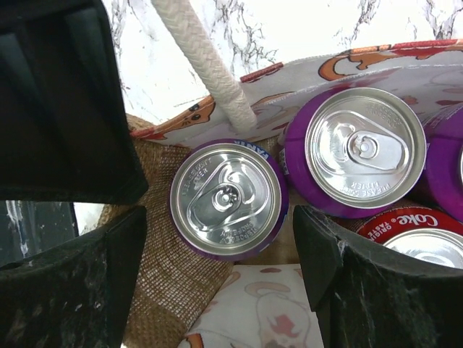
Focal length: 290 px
The side of the gripper that the bag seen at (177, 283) is on is the left.
From the lens, the bag is about 6.2in away.
Laterally, the purple can seen at (230, 201) lies away from the gripper tips by 0.2in right.
The red cola beverage can seen at (422, 232) is positioned to the gripper's right.
